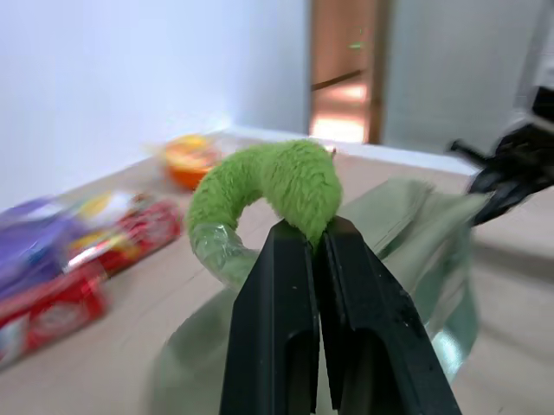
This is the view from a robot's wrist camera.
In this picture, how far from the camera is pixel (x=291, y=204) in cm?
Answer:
8.6 centimeters.
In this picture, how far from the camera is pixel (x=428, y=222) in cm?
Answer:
21.7 centimeters.
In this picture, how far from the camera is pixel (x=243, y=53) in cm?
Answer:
89.7 centimeters.
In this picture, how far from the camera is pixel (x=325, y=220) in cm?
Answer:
8.4 centimeters.
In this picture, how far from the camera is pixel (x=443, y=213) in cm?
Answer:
22.3 centimeters.
